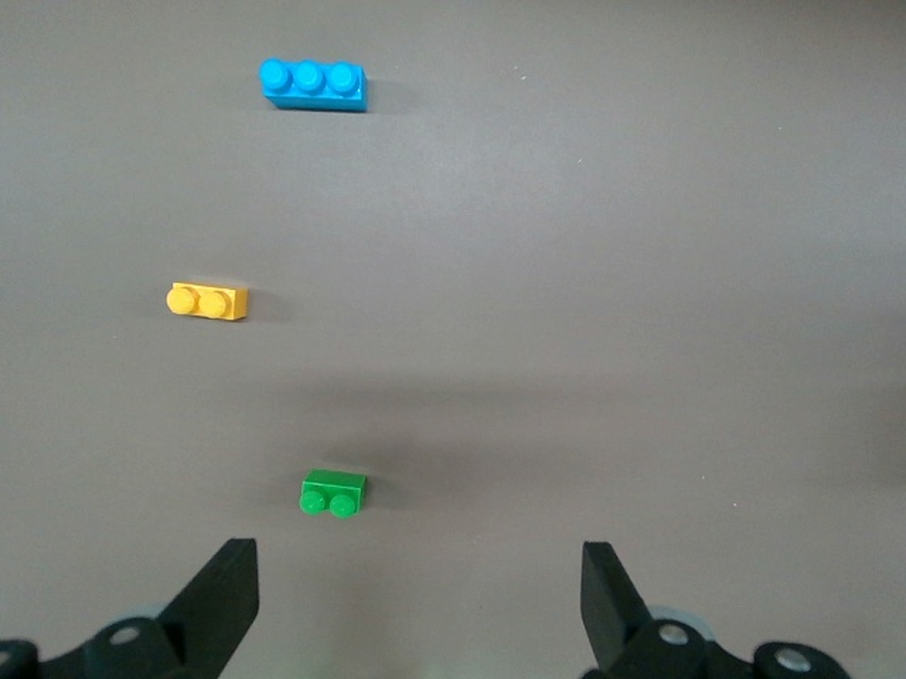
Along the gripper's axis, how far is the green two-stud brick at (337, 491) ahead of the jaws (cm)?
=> 41.4 centimeters
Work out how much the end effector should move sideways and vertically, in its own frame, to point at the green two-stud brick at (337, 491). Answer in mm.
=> left 119 millimeters; down 131 millimeters
